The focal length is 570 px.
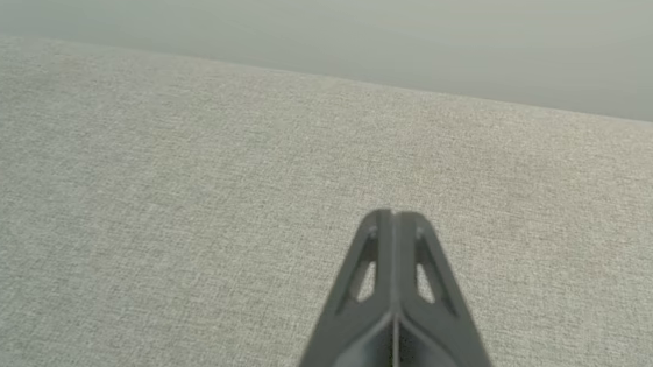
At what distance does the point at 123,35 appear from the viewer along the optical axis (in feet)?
2.519

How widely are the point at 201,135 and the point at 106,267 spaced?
11.9cm

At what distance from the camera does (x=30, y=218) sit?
31.5cm

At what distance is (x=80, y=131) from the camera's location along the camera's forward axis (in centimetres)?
38.1

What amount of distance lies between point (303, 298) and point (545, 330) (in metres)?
0.114

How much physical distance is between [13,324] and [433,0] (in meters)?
0.498

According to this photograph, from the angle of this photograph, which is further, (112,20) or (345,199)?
(112,20)

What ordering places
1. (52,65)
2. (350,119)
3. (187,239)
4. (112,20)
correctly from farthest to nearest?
(112,20) > (52,65) > (350,119) > (187,239)

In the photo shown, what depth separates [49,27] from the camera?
799 mm

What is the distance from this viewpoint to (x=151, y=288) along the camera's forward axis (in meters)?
0.279

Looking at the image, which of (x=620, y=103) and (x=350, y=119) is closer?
(x=350, y=119)

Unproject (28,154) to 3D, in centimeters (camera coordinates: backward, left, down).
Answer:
(-35.9, 17.9, -1.8)

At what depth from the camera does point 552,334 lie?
0.847ft

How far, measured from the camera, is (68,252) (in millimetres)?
297

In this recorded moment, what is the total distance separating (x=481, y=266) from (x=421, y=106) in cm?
17.9

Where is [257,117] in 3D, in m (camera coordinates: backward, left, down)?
(-0.401, 0.047, -0.046)

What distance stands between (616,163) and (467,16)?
0.291 m

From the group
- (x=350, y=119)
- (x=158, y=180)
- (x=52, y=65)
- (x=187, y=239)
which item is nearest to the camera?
(x=187, y=239)

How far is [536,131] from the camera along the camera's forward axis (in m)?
0.411

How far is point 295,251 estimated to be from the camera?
0.973 feet

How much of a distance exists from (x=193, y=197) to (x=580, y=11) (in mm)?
449

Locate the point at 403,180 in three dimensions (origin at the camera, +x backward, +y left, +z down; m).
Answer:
(-0.348, -0.047, -0.002)

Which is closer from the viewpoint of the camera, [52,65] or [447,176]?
[447,176]
